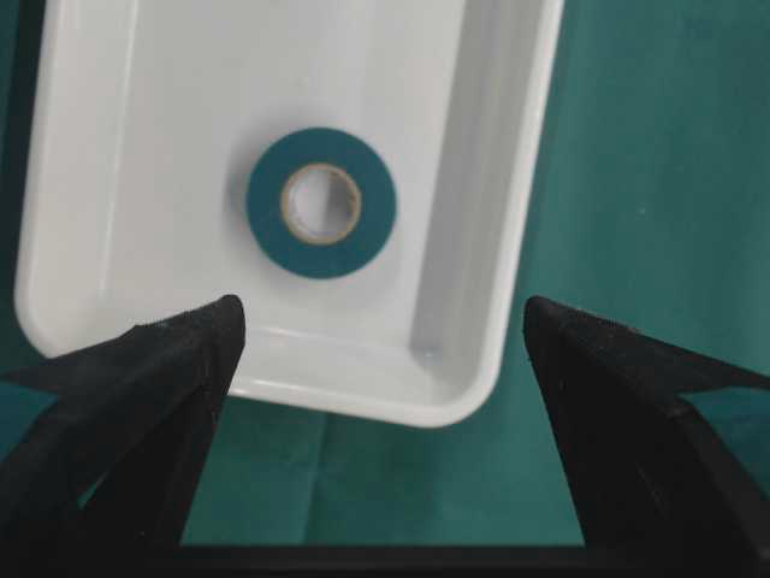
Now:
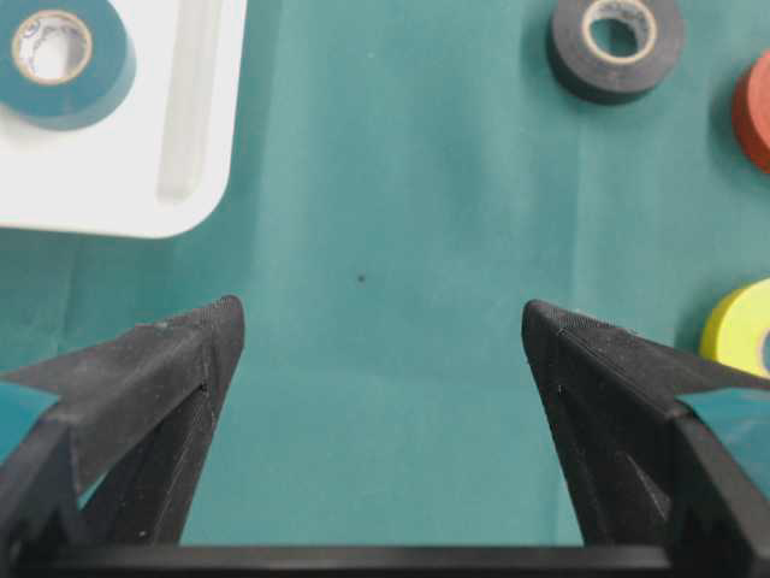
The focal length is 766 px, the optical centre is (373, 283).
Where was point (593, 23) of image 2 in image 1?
out of view
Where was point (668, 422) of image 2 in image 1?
on the gripper
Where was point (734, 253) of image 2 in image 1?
out of view
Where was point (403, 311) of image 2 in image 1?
hidden
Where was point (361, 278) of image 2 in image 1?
hidden
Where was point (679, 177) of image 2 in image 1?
out of view
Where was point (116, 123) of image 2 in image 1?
[373, 271]
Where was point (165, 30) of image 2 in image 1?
[427, 174]
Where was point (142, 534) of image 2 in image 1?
on the gripper
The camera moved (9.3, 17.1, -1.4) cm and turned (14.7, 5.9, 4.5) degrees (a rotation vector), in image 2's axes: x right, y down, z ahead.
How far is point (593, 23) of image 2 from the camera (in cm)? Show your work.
Same point in image 1: out of view, so can't triangulate
Estimated depth ~ 39.9 cm
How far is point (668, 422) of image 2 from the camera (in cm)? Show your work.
Same point in image 1: it moves with the camera, so can't triangulate
Estimated depth ~ 9.7 cm
